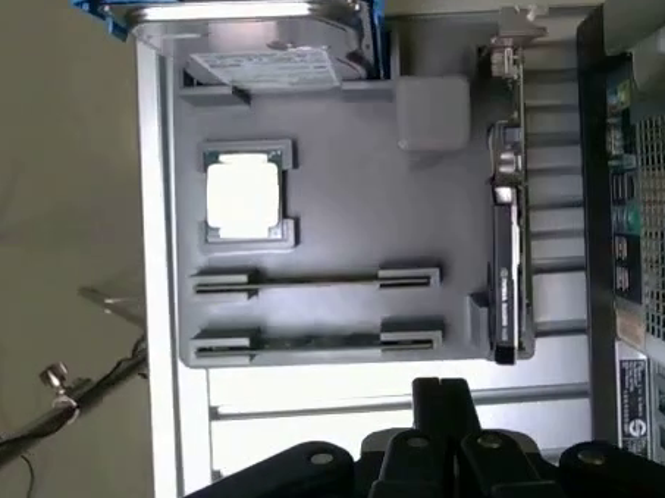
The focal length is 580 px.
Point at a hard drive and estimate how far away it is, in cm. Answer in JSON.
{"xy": [256, 58], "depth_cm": 27.0}
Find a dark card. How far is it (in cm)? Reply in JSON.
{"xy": [508, 247], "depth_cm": 28.0}
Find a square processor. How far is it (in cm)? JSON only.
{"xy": [247, 193], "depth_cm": 34.3}
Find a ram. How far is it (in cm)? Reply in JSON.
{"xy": [316, 337], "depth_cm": 35.1}
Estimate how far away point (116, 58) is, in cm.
124.3
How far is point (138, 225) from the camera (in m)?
1.224
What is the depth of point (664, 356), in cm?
28.2
